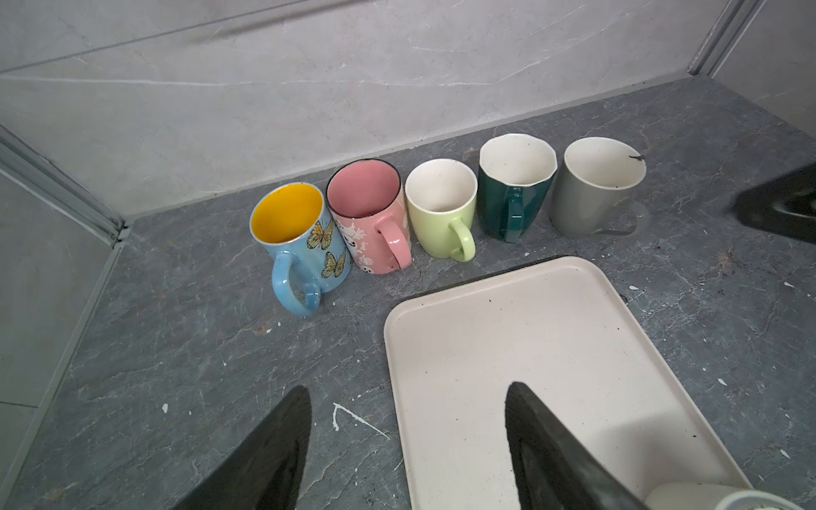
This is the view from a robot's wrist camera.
Tell me the move, in the camera's own directions (left/right, up/down, forward/back), that brings the pink mug seen at column 364, row 190 to where the tray seen at column 542, row 326 is. Report lengths in millimetres. No need to be exact. Use signs: + is left and down and forward. Answer in JSON.
=> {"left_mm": -208, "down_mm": 151, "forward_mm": -31}
Does the pink mug seen at column 364, row 190 span more than 110 mm in width? Answer in JSON.
=> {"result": false}
To place the tray seen at column 542, row 326 at the blue butterfly mug seen at column 301, row 264, which direction across the image would it travel, left or right? Answer in JSON.
=> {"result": "left"}
Answer right or left: where is the blue butterfly mug seen at column 301, row 264 relative to the grey mug seen at column 602, row 171 in the photo? Answer in JSON.
=> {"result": "left"}
vertically in the picture, does the grey mug seen at column 602, row 171 go down or up to reach the tray seen at column 542, row 326? Answer in JSON.
=> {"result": "down"}
If the pale green mug seen at column 440, row 185 were slid to the tray seen at column 542, row 326, which way would it move in the image, down or up? Answer in JSON.
=> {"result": "down"}
When the pale green mug seen at column 440, row 185 is moved to the blue butterfly mug seen at column 301, row 264, does it go right or left in the photo? Answer in JSON.
=> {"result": "left"}
